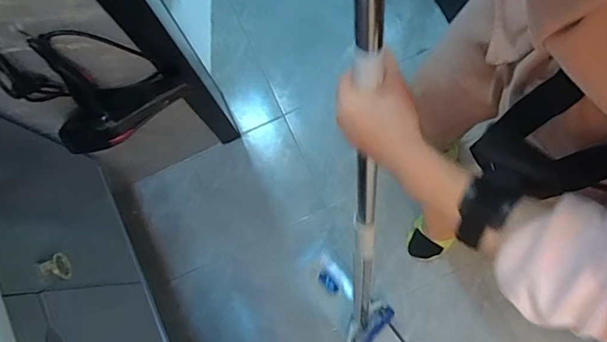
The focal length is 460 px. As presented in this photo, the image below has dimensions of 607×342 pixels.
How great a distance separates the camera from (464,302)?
1.270 meters

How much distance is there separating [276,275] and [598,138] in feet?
3.483

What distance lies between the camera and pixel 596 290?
0.292 m

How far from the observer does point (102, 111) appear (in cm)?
82.1

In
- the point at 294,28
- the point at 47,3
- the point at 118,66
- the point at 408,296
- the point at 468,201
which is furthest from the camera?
the point at 294,28

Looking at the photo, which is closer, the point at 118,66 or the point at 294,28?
the point at 118,66

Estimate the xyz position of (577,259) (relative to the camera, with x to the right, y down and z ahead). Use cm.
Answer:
(17.8, 5.7, 29.8)

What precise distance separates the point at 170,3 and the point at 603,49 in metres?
1.376

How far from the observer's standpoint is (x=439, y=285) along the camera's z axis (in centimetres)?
127.6

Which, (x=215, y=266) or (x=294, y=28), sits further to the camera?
(x=294, y=28)

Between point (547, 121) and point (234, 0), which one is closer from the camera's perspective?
point (547, 121)

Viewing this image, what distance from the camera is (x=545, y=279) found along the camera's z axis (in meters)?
0.308

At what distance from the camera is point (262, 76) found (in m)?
1.451

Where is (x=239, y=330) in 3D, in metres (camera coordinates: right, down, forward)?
(-0.183, 0.454, 1.311)

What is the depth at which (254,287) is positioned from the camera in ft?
4.365

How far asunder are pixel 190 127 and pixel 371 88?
0.849m

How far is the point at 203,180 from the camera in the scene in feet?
4.407

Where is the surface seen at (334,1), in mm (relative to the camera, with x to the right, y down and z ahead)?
(100, -552, 1498)

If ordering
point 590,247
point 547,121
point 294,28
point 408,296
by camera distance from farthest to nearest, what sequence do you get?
point 294,28 → point 408,296 → point 547,121 → point 590,247

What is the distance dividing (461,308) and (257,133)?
76.6 centimetres

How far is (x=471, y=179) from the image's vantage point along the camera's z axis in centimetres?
35.9

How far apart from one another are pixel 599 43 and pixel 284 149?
3.688ft

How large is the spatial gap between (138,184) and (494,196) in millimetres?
1145
